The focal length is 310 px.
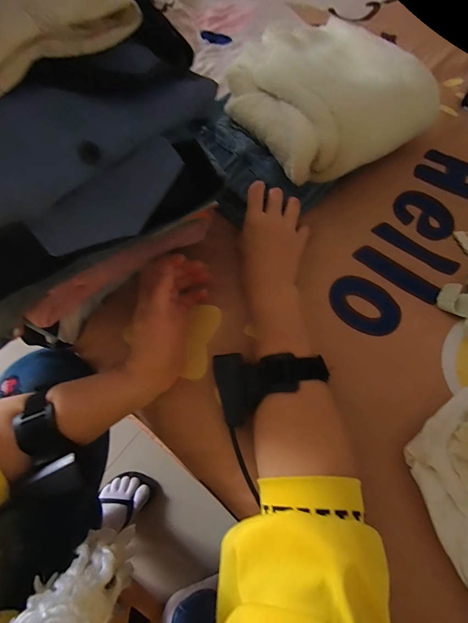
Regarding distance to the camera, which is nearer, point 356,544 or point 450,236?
point 356,544

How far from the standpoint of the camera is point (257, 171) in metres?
0.41

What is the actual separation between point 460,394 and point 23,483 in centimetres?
42.3

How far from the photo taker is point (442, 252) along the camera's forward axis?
401 mm

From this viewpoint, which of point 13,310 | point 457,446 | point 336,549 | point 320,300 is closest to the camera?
point 336,549

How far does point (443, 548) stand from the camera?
0.25 m

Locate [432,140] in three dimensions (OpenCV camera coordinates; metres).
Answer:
(0.307, -0.265, 0.480)

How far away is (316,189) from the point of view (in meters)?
0.43

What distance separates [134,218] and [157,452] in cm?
65.9

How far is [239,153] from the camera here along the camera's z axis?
1.349 ft

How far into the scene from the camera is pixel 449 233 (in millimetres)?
416

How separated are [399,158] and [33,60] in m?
0.46

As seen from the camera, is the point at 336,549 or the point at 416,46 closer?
the point at 336,549

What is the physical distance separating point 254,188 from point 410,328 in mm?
243

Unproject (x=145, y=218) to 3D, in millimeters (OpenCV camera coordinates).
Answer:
(-73, -78, 259)

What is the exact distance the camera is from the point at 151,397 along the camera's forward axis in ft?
1.04

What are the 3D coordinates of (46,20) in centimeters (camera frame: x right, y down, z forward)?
(-11.6, -18.1, 19.3)

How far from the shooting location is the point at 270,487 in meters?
0.26

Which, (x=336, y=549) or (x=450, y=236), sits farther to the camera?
(x=450, y=236)

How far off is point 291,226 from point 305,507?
28.7cm

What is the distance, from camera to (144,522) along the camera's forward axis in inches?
26.42

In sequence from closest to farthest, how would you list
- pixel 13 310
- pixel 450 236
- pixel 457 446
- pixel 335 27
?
pixel 457 446 < pixel 13 310 < pixel 450 236 < pixel 335 27

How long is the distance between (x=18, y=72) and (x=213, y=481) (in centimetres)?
36.7
